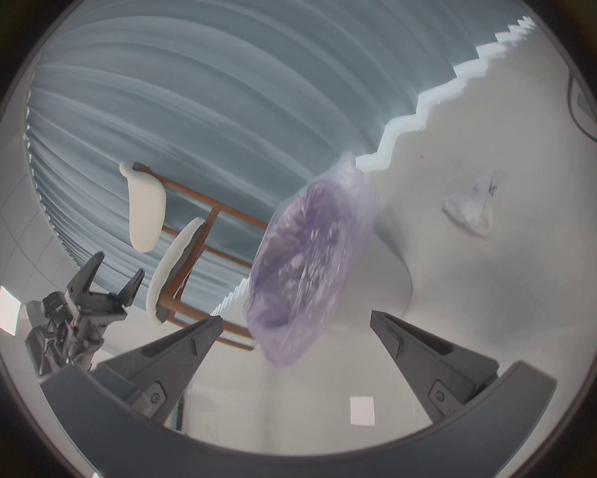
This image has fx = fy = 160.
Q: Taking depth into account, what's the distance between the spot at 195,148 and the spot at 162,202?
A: 10.3 in
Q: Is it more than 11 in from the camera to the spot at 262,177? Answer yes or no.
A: yes
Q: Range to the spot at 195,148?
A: 18.7 in
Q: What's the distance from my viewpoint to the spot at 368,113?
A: 16.9 in
